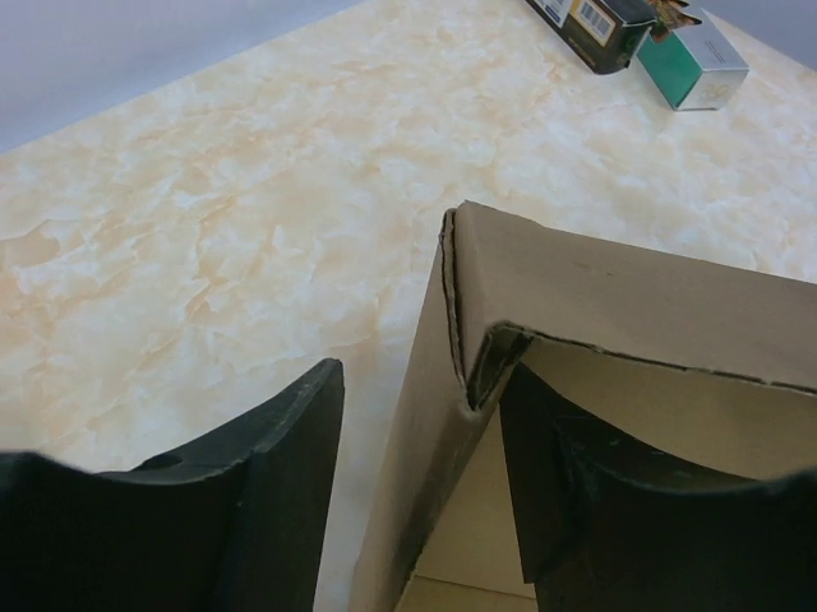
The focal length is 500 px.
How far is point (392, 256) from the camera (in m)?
0.314
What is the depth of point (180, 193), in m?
0.317
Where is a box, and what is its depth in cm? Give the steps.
Location: (696, 69)
Opposite edges: (671, 33), (723, 105)
Size in pixels = √((723 - 671)² + (105 - 33)²) = 89 px
Real size ≈ 7.7 cm
Depth = focal length × real size / size in pixels = 500 × 7.7 / 89 = 43.3 cm
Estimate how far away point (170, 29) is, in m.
0.360
